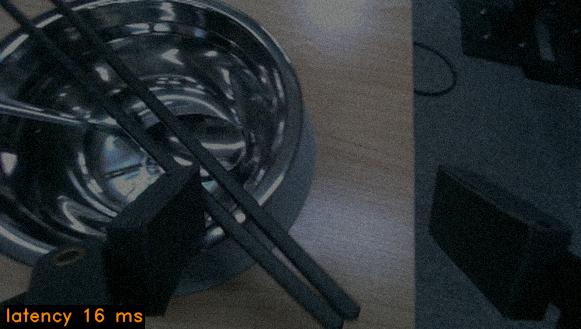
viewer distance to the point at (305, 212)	6.4 in
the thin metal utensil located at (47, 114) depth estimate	5.0 in
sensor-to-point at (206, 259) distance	5.4 in
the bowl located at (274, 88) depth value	5.5 in
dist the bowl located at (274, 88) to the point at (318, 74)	2.8 in
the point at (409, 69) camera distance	8.4 in
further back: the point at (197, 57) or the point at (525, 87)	The point at (525, 87)
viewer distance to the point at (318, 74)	7.9 in
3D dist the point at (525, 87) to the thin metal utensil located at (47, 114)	54.5 in
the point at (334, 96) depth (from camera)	7.7 in
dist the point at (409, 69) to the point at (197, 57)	5.7 in
